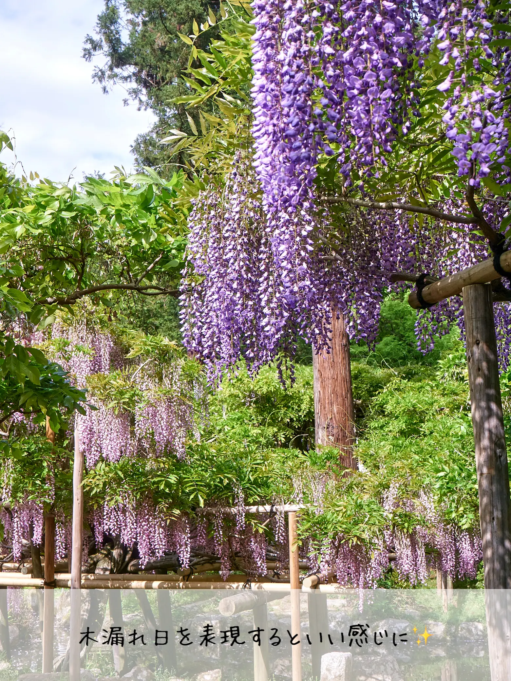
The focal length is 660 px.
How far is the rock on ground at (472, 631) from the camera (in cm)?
876.6
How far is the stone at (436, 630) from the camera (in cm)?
894.5
